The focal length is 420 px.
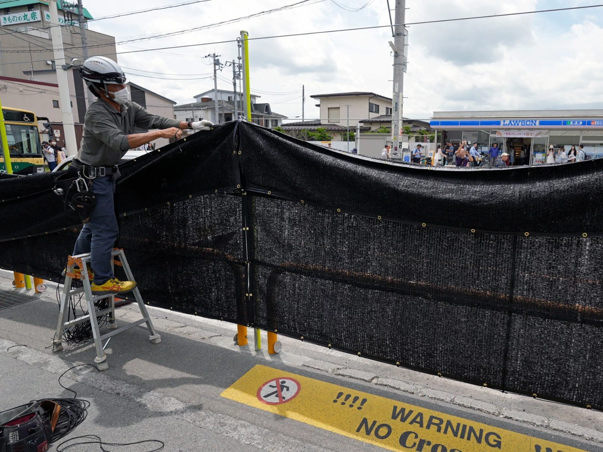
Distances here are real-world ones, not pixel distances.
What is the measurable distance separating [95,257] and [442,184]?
111 inches

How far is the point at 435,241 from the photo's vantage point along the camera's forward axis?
260cm

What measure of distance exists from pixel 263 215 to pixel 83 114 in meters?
49.7

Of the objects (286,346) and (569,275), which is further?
(286,346)

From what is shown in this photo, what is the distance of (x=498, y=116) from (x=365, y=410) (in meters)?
29.3

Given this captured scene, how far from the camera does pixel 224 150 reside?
3.31 m

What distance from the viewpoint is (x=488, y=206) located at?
7.86 feet

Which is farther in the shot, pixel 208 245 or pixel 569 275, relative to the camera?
pixel 208 245

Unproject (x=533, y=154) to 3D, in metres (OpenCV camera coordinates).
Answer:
(13.77, -4.24, 24.98)

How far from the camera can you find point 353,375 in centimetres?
331

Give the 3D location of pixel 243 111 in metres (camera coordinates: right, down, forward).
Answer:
(-0.70, -1.38, 5.08)

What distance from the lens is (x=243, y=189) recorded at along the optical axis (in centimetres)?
329

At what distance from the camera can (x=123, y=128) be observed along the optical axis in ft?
12.0

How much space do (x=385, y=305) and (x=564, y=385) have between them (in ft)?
3.59

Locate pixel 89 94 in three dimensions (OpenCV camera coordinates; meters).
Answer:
(-13.02, -8.08, 25.77)

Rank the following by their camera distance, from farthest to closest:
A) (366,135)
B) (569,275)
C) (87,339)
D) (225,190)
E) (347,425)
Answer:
(366,135), (87,339), (225,190), (347,425), (569,275)

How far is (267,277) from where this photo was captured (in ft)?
10.8

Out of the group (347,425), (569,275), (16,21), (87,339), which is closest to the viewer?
(569,275)

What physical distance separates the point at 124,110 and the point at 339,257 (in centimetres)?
228

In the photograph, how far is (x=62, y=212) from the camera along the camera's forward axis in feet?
14.6

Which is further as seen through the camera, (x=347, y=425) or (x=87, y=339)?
(x=87, y=339)

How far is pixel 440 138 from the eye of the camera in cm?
2942

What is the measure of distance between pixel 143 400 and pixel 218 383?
0.54m
